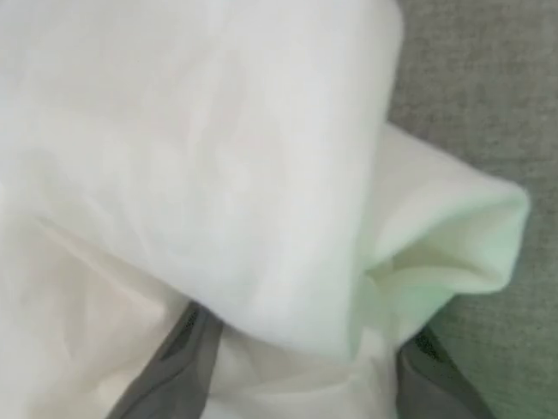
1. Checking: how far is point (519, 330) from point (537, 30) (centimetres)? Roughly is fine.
About 5 cm.
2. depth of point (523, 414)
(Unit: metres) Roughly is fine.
About 0.07 m.
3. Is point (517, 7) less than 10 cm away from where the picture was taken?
Yes.
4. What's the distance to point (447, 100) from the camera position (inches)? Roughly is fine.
About 3 in.
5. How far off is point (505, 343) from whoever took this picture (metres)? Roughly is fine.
About 0.07 m.
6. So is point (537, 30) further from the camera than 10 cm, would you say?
No.
